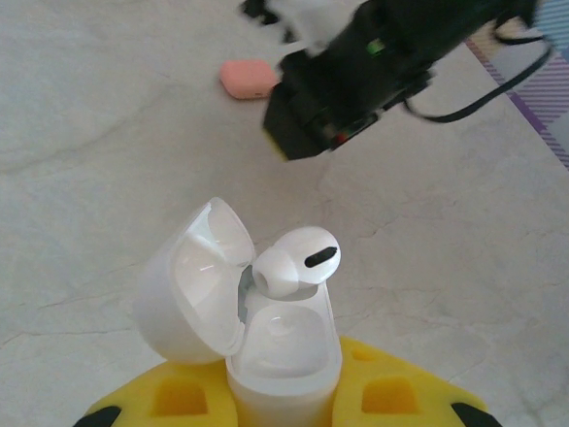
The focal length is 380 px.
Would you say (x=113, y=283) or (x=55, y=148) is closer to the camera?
(x=113, y=283)

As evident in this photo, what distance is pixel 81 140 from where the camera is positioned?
0.300 metres

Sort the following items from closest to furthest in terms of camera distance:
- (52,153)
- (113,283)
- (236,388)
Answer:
(236,388)
(113,283)
(52,153)

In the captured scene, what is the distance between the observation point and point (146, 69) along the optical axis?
1.201 ft

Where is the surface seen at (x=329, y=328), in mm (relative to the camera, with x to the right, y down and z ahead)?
(9, 24, 78)

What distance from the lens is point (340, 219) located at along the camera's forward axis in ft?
1.192

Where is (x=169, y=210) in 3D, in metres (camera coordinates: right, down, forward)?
(-0.090, -0.003, 0.298)

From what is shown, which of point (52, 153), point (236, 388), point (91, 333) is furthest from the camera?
point (52, 153)

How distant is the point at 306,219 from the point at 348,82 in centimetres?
13.7

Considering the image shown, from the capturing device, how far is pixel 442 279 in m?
0.375

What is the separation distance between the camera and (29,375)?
0.210 metres

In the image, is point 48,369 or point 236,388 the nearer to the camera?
point 236,388

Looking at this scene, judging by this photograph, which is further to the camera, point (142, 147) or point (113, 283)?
point (142, 147)

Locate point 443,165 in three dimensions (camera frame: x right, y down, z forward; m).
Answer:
(0.198, -0.060, 0.478)

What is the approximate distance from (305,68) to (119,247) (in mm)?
177

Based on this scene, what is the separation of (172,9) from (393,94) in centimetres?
30.9

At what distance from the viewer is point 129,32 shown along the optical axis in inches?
15.10

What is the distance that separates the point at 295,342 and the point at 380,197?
34.5cm

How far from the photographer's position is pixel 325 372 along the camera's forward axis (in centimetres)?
6.5

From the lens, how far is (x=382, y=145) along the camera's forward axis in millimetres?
450

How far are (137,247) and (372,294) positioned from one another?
0.198m

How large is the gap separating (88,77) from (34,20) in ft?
0.254

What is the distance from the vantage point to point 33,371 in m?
0.212
